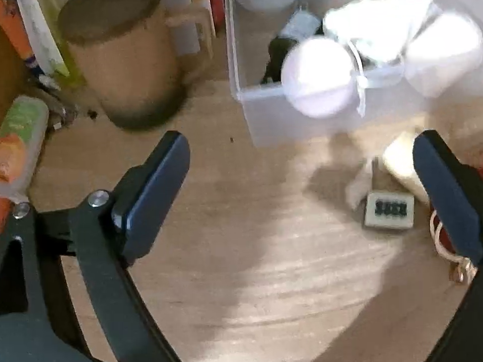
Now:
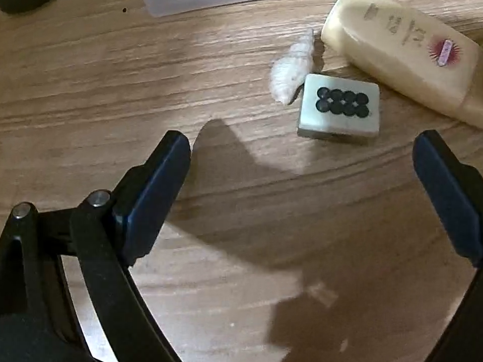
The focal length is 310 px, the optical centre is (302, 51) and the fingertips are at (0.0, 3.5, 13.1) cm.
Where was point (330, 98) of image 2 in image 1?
[383, 207]
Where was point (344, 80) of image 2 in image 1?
[392, 194]
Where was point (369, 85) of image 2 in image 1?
[407, 196]
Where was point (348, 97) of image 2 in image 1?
[394, 205]
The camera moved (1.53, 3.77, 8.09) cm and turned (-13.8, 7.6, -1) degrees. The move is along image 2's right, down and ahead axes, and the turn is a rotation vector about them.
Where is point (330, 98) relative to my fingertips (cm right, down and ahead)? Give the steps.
In image 1: (383, 207)
Lens distortion: too large to triangulate
Estimated depth: about 13.0 cm
Right of the camera = (x - centre x) * depth / focal length = (330 - 302) * 13.0 / 310 = 1.2 cm
Down from the camera = (y - centre y) * depth / focal length = (98 - 51) * 13.0 / 310 = 2.0 cm
From the fingertips = (right, down, depth) - fingertips = (1.2, 2.0, 13.0) - (0.0, 3.5, 13.1) = (1.2, -1.5, -0.1) cm
Between the fingers? maybe
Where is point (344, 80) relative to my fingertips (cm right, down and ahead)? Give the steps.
In image 1: (392, 194)
Lens distortion: too large to triangulate
Estimated depth: about 13.6 cm
Right of the camera = (x - centre x) * depth / focal length = (344 - 302) * 13.6 / 310 = 1.8 cm
Down from the camera = (y - centre y) * depth / focal length = (80 - 51) * 13.6 / 310 = 1.3 cm
From the fingertips = (right, down, depth) - fingertips = (1.8, 1.3, 13.6) - (0.0, 3.5, 13.1) = (1.8, -2.2, 0.5) cm
Between the fingers? no
